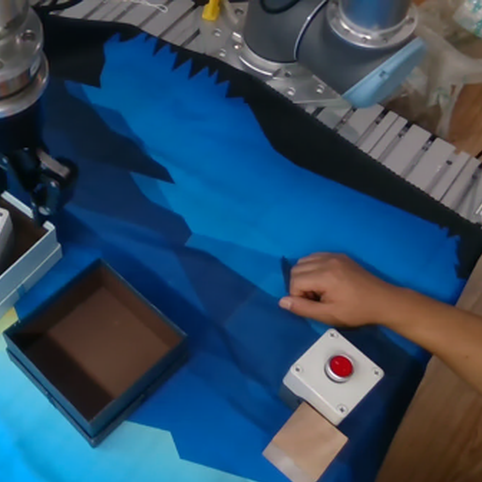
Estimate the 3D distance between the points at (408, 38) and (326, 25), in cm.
10.4
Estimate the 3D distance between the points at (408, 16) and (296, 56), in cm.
17.4
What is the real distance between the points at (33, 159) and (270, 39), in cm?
54.7
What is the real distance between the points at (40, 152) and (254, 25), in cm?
54.1
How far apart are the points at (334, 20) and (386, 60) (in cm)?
8.3
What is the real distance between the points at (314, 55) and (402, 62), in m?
0.117
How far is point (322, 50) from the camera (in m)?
0.889
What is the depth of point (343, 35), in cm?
83.3
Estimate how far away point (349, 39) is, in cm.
83.0
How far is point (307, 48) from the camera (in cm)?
90.4
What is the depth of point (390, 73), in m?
0.842
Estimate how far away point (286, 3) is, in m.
0.899
